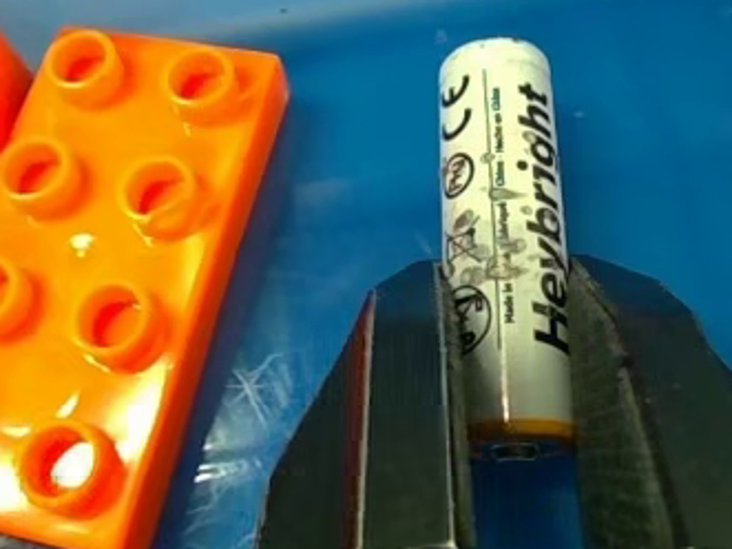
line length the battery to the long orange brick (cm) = 5
